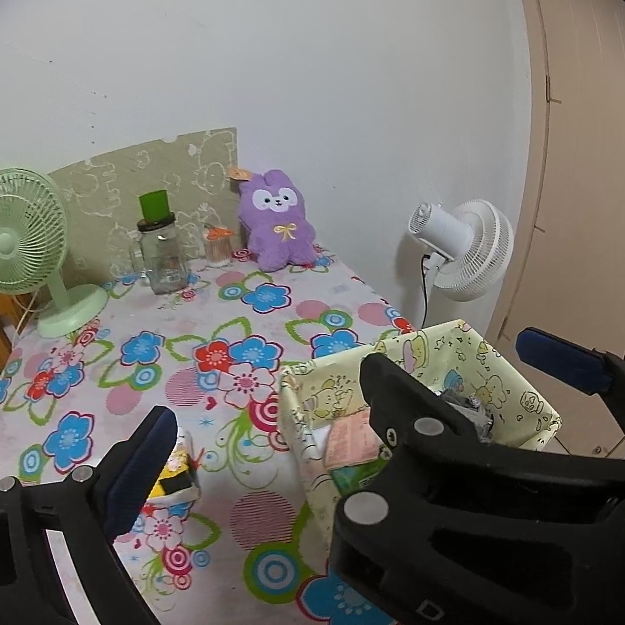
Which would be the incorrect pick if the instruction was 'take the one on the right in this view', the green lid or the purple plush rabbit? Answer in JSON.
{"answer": "the green lid"}
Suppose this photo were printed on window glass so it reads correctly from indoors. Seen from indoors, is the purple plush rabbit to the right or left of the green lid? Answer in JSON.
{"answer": "right"}
